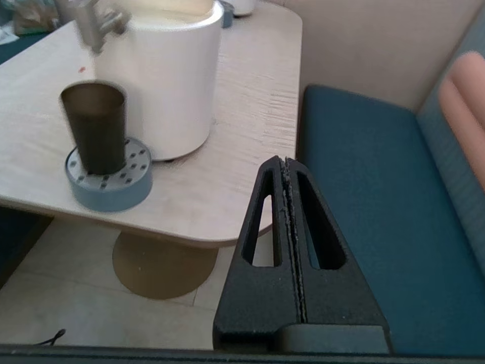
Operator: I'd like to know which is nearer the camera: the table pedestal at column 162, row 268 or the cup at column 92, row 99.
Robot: cup
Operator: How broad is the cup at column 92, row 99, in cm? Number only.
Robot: 6.5
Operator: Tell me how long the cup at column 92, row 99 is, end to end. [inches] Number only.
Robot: 5.0
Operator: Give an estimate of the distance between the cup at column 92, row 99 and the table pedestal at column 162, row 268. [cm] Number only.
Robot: 91.5
